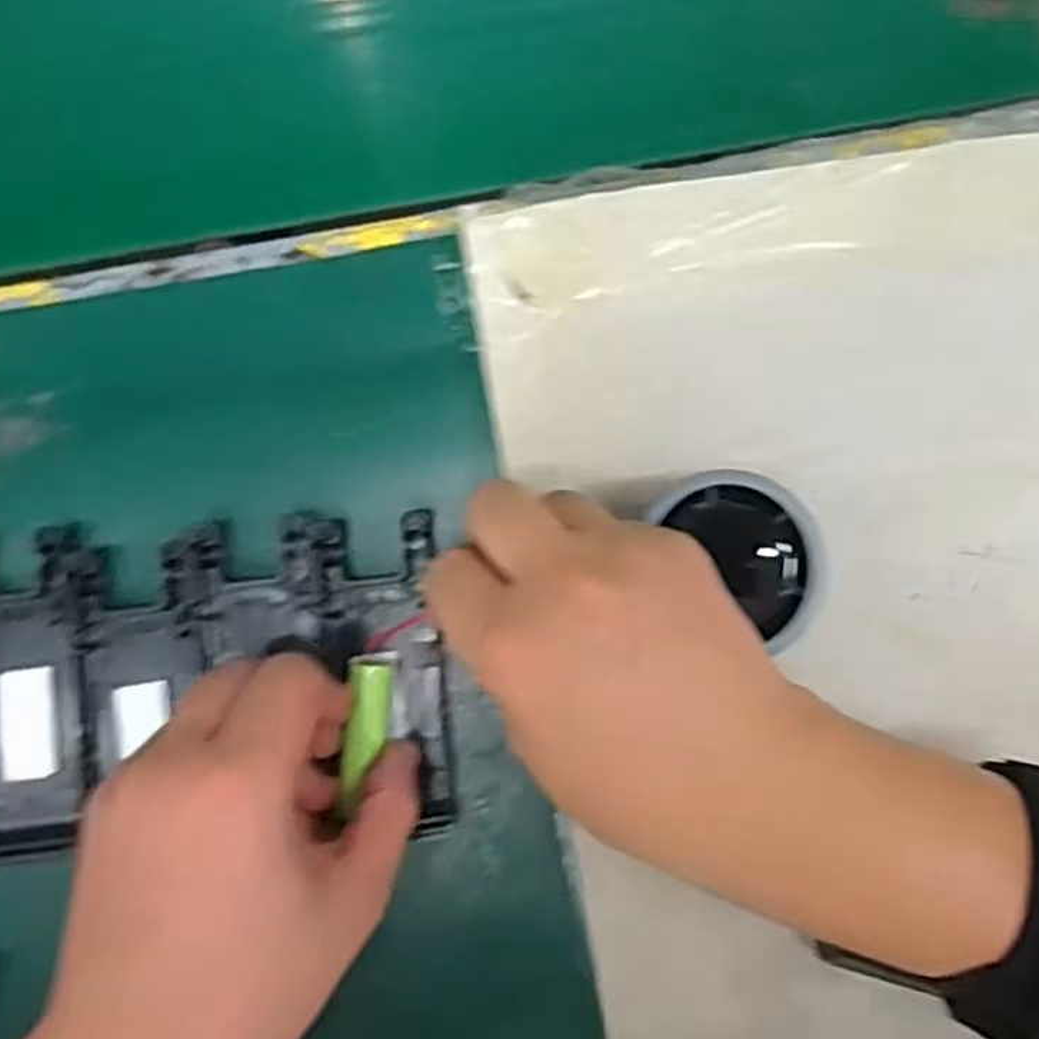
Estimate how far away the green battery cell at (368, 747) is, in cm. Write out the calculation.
Edge pixels: (366, 655), (345, 822)
Actual size ≈ 5.5 cm
Size in pixels = √((366 - 345)² + (822 - 655)²) = 168 px
Focal length ≈ 980 px
Depth = focal length × actual size / size in pixels = 980 × 5.5 / 168 = 32.1 cm
